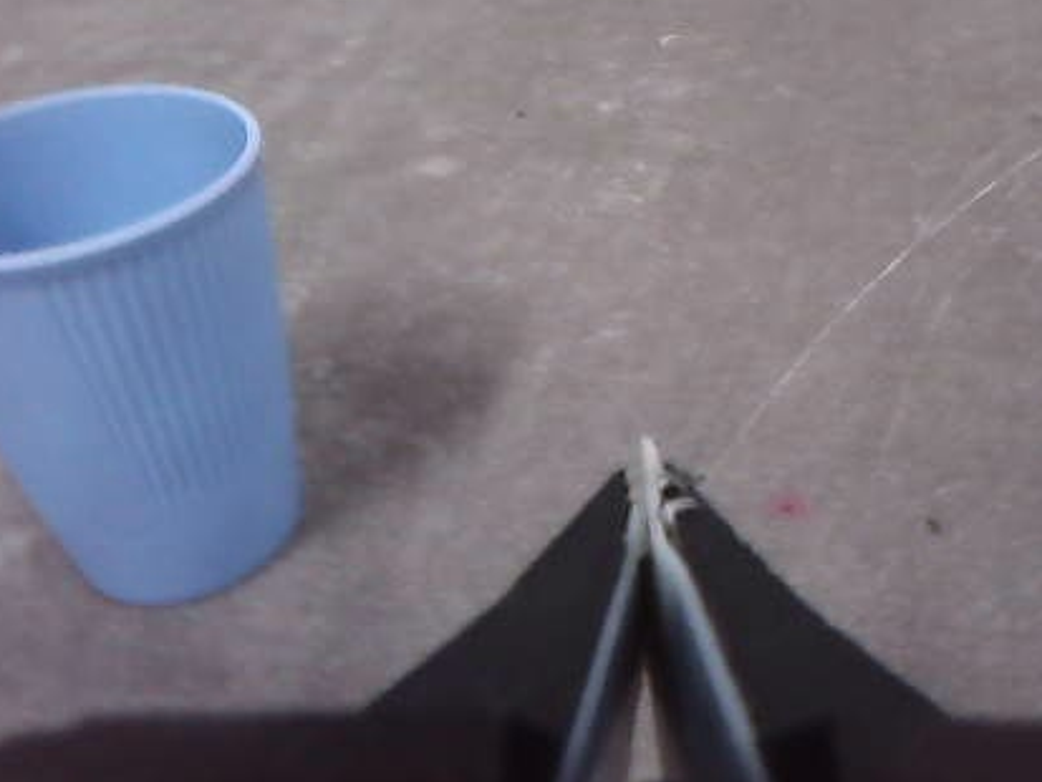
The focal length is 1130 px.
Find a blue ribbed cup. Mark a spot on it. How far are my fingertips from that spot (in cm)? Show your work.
Where the fingertips would meet: at (647, 498), depth ≈ 13.4 cm
Blue ribbed cup: at (160, 407), depth ≈ 24.4 cm
Ahead = object depth − fingertip depth = 24.4 − 13.4 = 11.0 cm
Right of the fingertips ≈ -10.4 cm
Down from the fingertips ≈ 0.2 cm
Straight-line distance = √(ahead² + right² + down²) = √(11.0² + (-10.4)² + 0.2²) = 15.1 cm
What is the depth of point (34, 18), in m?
0.641
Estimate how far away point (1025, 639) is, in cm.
26.0
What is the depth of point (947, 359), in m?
0.347
